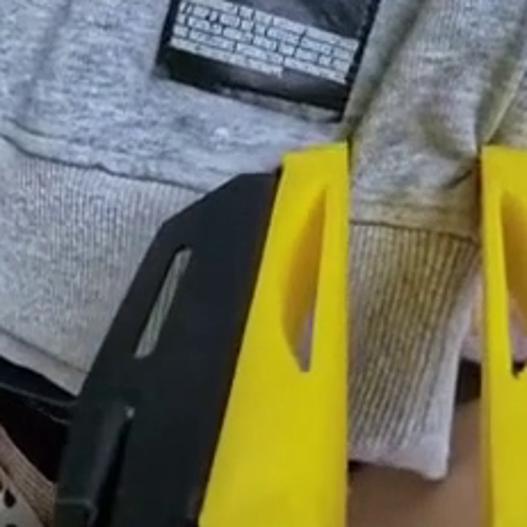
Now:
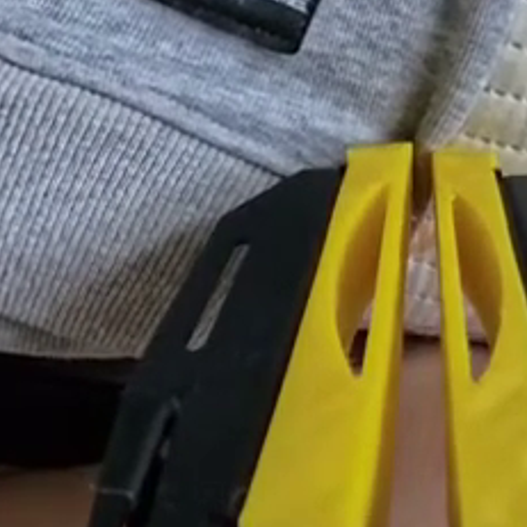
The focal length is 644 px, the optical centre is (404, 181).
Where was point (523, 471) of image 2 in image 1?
moved
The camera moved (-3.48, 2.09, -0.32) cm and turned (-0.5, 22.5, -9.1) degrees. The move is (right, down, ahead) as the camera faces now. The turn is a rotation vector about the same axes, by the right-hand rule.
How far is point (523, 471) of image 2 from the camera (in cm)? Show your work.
In image 1: it moved, so can't triangulate
Depth by eye ≈ 6.6 cm
